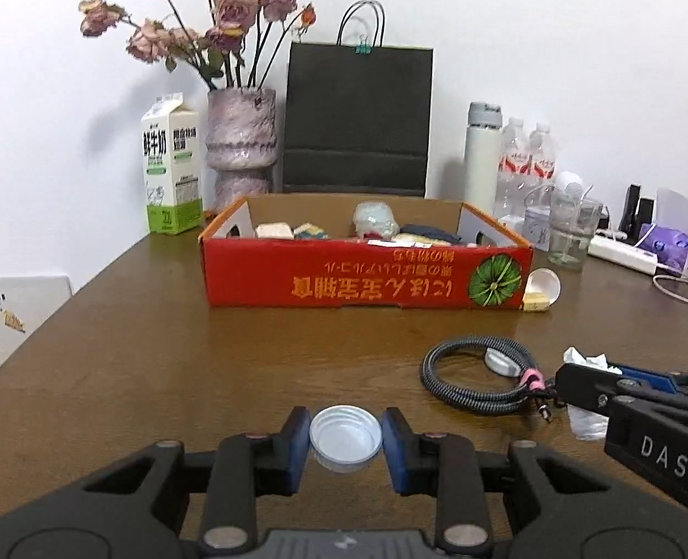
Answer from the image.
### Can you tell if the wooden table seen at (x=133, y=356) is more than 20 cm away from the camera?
Yes.

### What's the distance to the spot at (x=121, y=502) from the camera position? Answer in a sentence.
In camera coordinates, the spot at (x=121, y=502) has a depth of 5.9 cm.

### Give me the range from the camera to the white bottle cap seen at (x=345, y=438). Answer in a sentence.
The distance from the camera to the white bottle cap seen at (x=345, y=438) comes out to 13.1 cm.

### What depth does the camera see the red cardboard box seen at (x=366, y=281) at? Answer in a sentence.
The red cardboard box seen at (x=366, y=281) has a depth from the camera of 38.1 cm.

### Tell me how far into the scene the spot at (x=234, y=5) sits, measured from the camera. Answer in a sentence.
From the viewpoint of this photo, the spot at (x=234, y=5) is 49.4 cm away.

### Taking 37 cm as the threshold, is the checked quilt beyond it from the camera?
I can't find the checked quilt in this picture.

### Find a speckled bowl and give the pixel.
I can't see the speckled bowl here.

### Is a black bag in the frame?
Yes.

